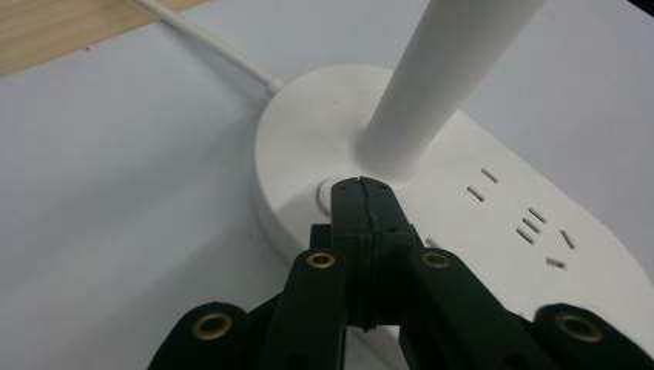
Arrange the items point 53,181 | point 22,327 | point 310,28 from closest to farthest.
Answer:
point 22,327
point 53,181
point 310,28

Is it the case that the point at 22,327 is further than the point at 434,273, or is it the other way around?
the point at 22,327

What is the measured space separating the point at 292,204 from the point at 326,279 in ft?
0.178

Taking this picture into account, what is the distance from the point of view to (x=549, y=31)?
0.253 metres

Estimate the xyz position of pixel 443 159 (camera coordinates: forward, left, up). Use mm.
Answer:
(138, -48, 11)

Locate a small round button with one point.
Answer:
(326,190)

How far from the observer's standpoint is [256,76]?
0.161 metres

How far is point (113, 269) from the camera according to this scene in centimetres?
12.4

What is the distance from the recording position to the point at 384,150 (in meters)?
0.112

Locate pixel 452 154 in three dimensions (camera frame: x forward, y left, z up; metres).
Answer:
(0.140, -0.052, 0.013)

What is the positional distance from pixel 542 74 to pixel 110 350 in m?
0.281

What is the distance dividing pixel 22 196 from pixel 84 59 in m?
0.074

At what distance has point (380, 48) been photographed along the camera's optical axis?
20.7 centimetres

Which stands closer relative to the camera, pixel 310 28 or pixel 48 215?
pixel 48 215

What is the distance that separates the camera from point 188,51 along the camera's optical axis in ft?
0.580

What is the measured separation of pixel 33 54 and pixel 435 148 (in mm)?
218

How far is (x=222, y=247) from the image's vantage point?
135mm

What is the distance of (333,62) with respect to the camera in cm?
19.4

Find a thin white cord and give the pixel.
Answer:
(212, 42)
